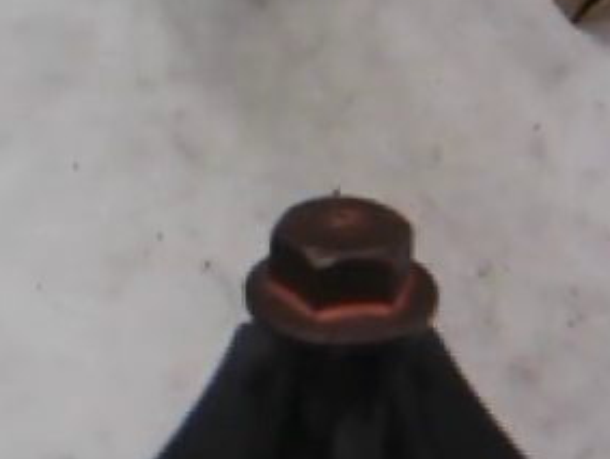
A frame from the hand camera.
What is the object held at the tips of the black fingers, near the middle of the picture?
A flanged hex bolt
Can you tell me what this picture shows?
A reddish-brown flanged hex bolt sits at the tips of a black gripper, above a pale, speckled surface.
Does point <145, 218> appear deeper in the image than point <276, 285>? Format: JSON
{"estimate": true}
Which is the more faraway one, point <369, 307> or point <563, 231>? Format: JSON
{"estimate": "point <563, 231>"}
Is point <177, 63> more in the foreground than point <406, 397>? Format: JSON
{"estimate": false}
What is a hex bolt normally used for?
Fastening parts together
